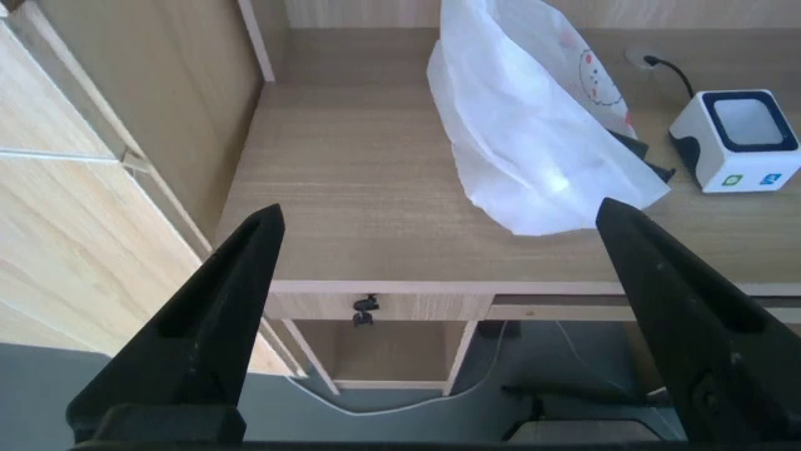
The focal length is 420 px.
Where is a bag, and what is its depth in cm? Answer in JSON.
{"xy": [543, 163], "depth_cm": 41.7}
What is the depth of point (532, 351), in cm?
108.6
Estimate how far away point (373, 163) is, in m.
0.512
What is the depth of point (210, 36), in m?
0.477
